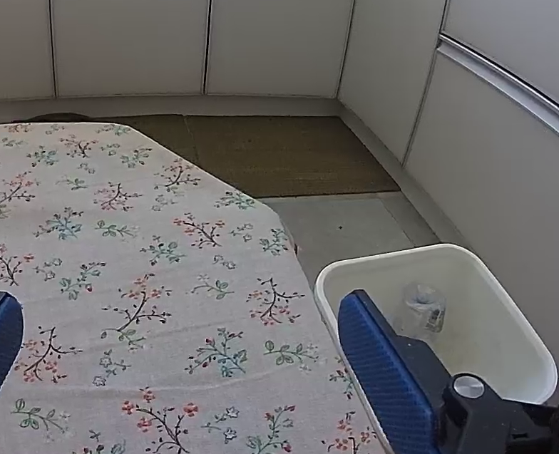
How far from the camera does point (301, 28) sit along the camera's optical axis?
3.659ft

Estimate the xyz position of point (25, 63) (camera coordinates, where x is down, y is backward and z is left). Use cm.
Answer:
(-41.7, -92.8, 63.6)

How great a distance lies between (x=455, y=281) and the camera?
0.511 m

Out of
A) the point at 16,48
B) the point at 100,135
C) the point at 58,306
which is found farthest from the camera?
the point at 16,48

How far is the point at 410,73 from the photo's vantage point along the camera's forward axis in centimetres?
93.8

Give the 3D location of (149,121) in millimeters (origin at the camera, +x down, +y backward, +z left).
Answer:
(-292, -1154, 355)

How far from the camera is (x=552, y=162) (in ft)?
1.974

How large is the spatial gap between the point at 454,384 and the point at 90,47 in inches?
44.34

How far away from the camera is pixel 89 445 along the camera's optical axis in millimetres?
259

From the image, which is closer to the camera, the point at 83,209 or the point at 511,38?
the point at 83,209

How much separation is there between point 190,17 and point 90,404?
3.210ft

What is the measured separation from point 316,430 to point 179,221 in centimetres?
26.2

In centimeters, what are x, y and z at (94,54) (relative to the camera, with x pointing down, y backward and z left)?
(-43.9, -98.4, 45.9)

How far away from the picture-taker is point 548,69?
577 millimetres

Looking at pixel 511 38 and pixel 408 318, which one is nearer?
pixel 408 318

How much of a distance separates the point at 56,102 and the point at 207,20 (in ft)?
1.538

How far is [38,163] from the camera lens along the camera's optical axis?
482 mm

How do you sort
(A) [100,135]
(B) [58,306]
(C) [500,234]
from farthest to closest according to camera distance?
(C) [500,234]
(A) [100,135]
(B) [58,306]

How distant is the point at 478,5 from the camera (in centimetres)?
69.2

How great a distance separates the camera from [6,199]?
1.376 ft

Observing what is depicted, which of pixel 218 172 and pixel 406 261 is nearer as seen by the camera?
pixel 406 261

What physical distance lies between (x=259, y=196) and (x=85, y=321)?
672 millimetres

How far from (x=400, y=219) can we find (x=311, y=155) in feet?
0.998
